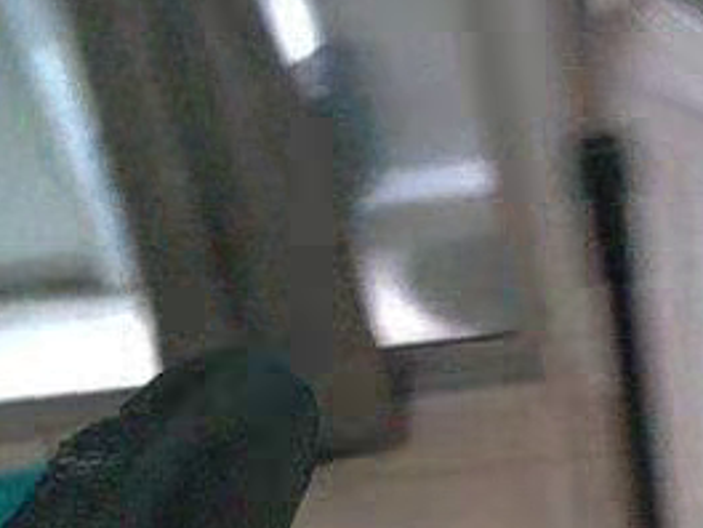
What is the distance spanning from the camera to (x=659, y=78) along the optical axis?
19.11 inches

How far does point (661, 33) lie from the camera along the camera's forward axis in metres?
0.479

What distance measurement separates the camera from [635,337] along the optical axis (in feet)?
1.590

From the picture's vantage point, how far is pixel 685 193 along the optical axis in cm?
49.6

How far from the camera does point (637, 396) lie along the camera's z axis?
49.9 cm
